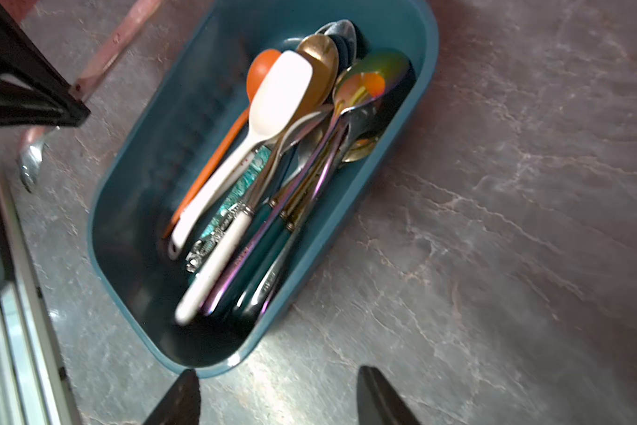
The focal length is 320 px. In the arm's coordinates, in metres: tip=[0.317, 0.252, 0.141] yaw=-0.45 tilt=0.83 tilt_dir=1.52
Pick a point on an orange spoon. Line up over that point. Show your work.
Orange spoon: pixel (268, 56)
Where the gripper would land: (353, 346)
Offset right in the image ≈ -0.049 m
Offset up in the image ≈ 0.202 m
Image right, in the arm's axes = (cos(yaw), sin(yaw)) = (cos(-0.45), sin(-0.45)) = (0.900, -0.435)
Image up, in the arm's axes = (-sin(yaw), cos(yaw)) = (0.435, 0.900)
Move = offset right * image right + offset up * image up = -0.049 * (0.900, -0.435) + 0.202 * (0.435, 0.900) = (0.044, 0.203) m
New position = tip + move = (0.317, 0.252) + (0.044, 0.203) = (0.361, 0.455) m
Length of the move = sqrt(0.044^2 + 0.203^2) = 0.208 m
Lined up before the move (within 0.02 m)? 0.208 >= 0.02, so no
